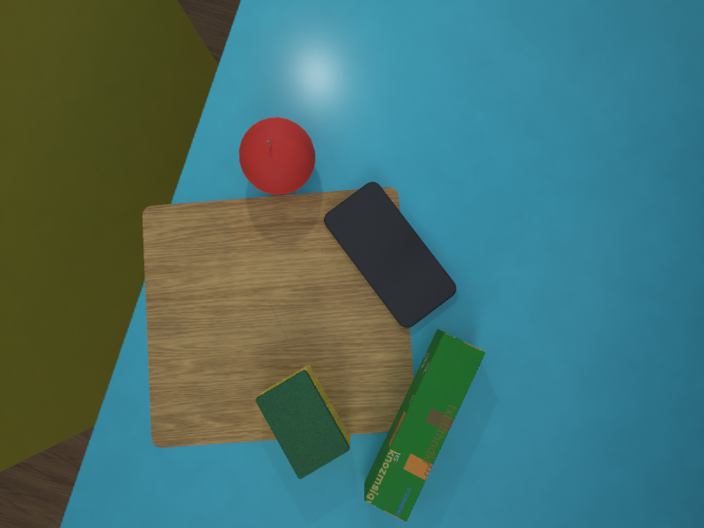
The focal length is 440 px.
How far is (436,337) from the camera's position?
467 millimetres

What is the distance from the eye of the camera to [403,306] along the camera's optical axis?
0.476 meters

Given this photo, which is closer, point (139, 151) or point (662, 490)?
point (662, 490)

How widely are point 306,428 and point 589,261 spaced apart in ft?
1.159

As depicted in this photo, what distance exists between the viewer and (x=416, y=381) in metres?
0.457

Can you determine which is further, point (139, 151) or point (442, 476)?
point (139, 151)

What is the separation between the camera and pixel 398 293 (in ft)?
1.565

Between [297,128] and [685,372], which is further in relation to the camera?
[685,372]

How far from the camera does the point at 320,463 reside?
1.436ft

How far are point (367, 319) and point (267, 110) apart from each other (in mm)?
266

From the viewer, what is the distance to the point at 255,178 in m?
0.440

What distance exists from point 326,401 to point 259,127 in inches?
11.37

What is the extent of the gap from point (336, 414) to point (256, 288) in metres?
0.163

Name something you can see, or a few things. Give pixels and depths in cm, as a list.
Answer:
- sponge [304,421]: 44.1 cm
- box [421,424]: 43.4 cm
- phone [390,254]: 48.0 cm

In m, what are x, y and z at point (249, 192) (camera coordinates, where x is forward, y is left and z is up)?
(0.498, 0.117, 0.082)

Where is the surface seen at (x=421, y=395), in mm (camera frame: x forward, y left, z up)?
(436, -69, -131)

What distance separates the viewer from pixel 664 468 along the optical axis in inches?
18.36

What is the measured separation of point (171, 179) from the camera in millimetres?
1131
